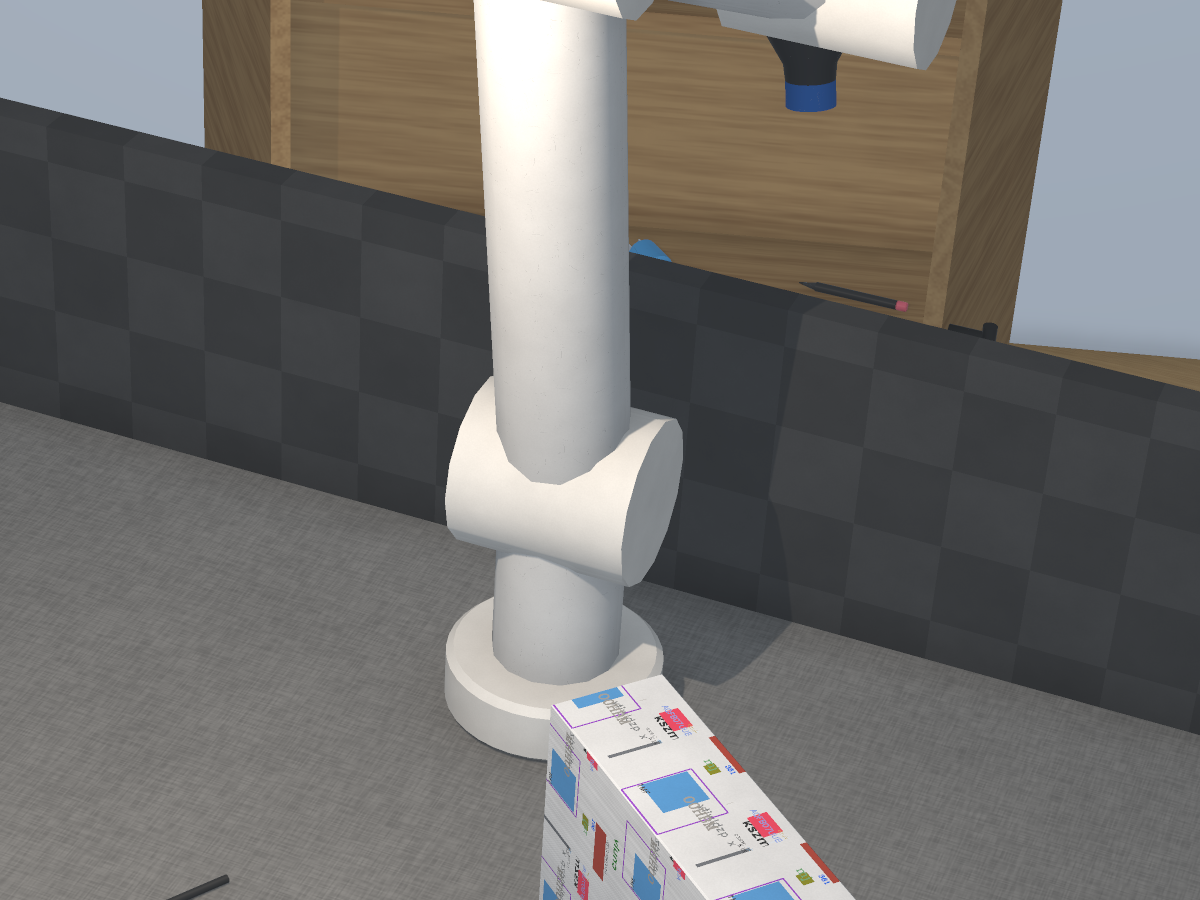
Given the surface at (768, 839) and the surface at (227, 302), return the one farther from the camera.
Answer: the surface at (227, 302)
depth check: the surface at (707, 275) beyond the surface at (573, 727)? Yes or no?
Answer: yes
How far does the camera sit from the surface at (627, 546)?
Answer: 1.51 m
ok so the surface at (993, 4) and the surface at (851, 132), which one is further away from the camera in this shot
Answer: the surface at (851, 132)
